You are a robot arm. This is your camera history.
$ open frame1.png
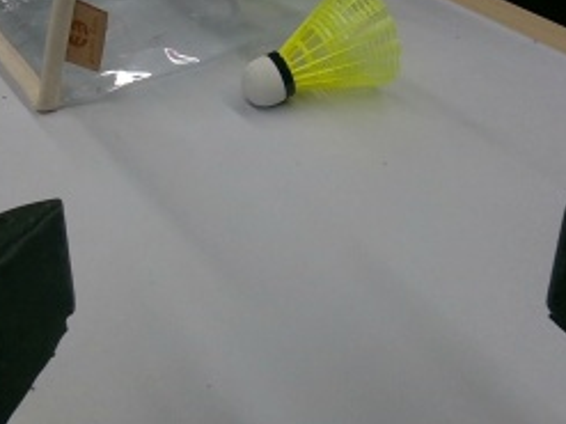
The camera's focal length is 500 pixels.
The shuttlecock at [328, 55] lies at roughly 26.0 cm from the camera.
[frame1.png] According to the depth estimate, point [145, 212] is 21.4 cm from the camera.
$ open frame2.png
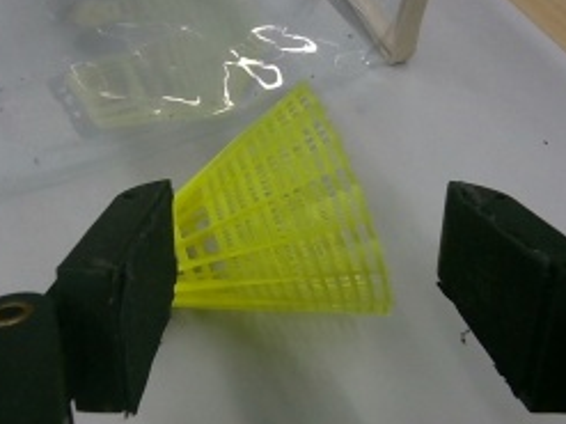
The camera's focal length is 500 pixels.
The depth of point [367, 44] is 21.0 cm.
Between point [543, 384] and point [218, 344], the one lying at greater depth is point [218, 344].
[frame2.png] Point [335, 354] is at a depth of 14.4 cm.
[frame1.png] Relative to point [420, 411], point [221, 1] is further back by 18.9 cm.
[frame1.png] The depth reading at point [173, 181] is 22.8 cm.
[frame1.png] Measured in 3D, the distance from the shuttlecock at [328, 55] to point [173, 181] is 10.7 cm.
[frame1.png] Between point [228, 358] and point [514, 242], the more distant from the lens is point [514, 242].
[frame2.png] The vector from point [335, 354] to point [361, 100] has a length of 9.9 cm.
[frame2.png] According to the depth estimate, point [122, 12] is 19.9 cm from the camera.
